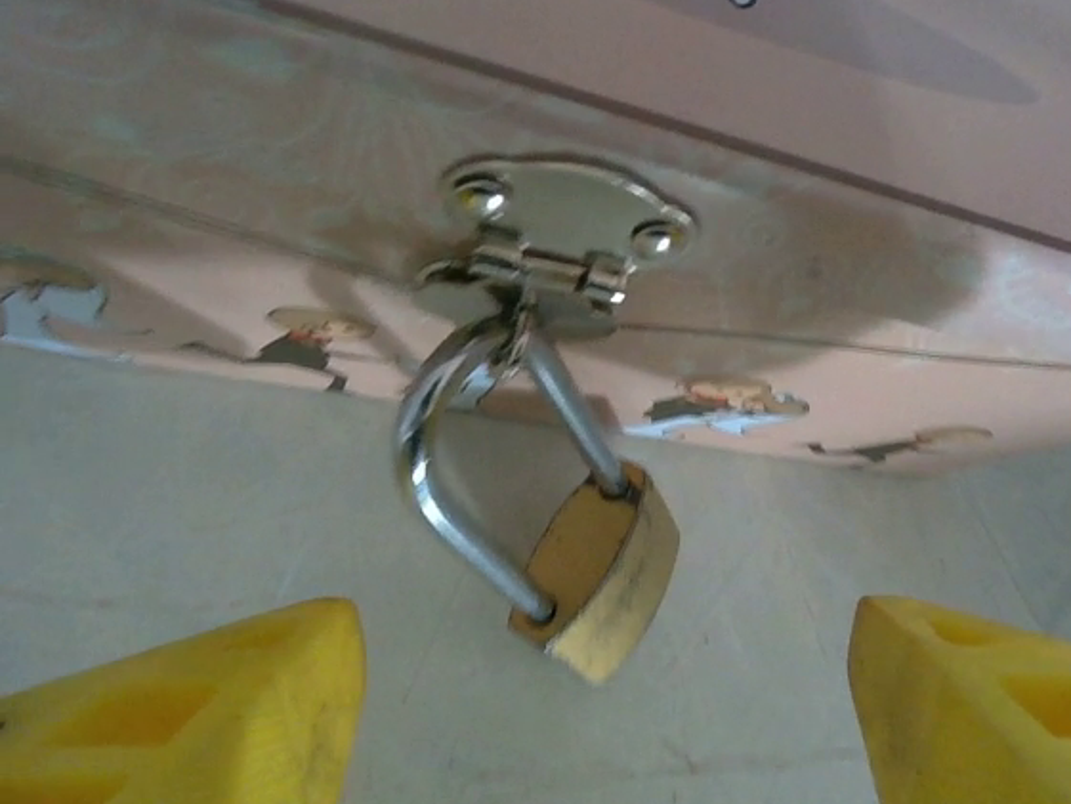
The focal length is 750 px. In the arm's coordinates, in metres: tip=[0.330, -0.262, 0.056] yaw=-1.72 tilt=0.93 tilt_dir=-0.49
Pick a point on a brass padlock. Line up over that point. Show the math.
Brass padlock: pixel (606, 562)
Going straight down, the gripper lands at: (567, 645)
Gap right in the picture ≈ 0.004 m
Gap up in the picture ≈ 0.011 m
Picture right, in the arm's axes = (cos(yaw), sin(yaw)) = (cos(-1.72), sin(-1.72)) = (-0.149, -0.989)
Picture up, in the arm's axes = (-sin(yaw), cos(yaw)) = (0.989, -0.149)
Move = gap right × picture right + gap up × picture up = 0.004 × (-0.149, -0.989) + 0.011 × (0.989, -0.149) = (0.010, -0.006) m
Target = tip + move = (0.330, -0.262) + (0.010, -0.006) = (0.340, -0.268) m
Distance to move = √(0.010² + (-0.006)²) = 0.012 m
Lined up before moving (within 0.02 m)? 0.012 < 0.02, so yes
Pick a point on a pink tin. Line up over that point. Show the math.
Pink tin: pixel (915, 184)
Going straight down, the gripper lands at: (567, 645)
Gap right in the picture ≈ 0.008 m
Gap up in the picture ≈ 0.037 m
Picture right, in the arm's axes = (cos(yaw), sin(yaw)) = (cos(-1.72), sin(-1.72)) = (-0.149, -0.989)
Picture up, in the arm's axes = (-sin(yaw), cos(yaw)) = (0.989, -0.149)
Move = gap right × picture right + gap up × picture up = 0.008 × (-0.149, -0.989) + 0.037 × (0.989, -0.149) = (0.035, -0.013) m
Target = tip + move = (0.330, -0.262) + (0.035, -0.013) = (0.365, -0.275) m
Distance to move = √(0.035² + (-0.013)²) = 0.037 m
Lined up before moving (within 0.02 m)? 0.037 ≥ 0.02, so no
